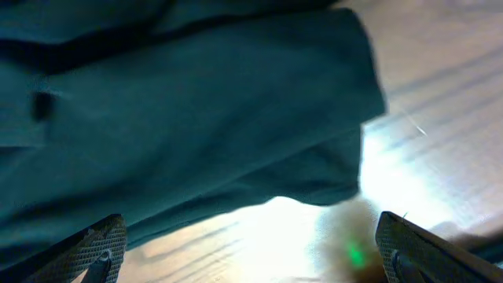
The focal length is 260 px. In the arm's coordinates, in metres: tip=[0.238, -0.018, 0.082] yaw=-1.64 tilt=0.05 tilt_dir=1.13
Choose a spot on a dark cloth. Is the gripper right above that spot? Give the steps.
Dark cloth: pixel (181, 103)
Going straight down, the gripper lands at: (255, 142)
Error right in the image ≈ -0.049 m
Error up in the image ≈ 0.025 m
Image right, in the arm's axes = (cos(yaw), sin(yaw)) = (cos(-1.64), sin(-1.64)) = (-0.069, -0.998)
Image up, in the arm's axes = (-sin(yaw), cos(yaw)) = (0.998, -0.069)
Move = error right × image right + error up × image up = -0.049 × (-0.069, -0.998) + 0.025 × (0.998, -0.069) = (0.028, 0.047) m
New position = tip + move = (0.238, -0.018) + (0.028, 0.047) = (0.266, 0.029) m
Distance to move = √(0.028² + 0.047²) = 0.055 m
Lined up (within 0.02 m)? 0.055 ≥ 0.02, so no
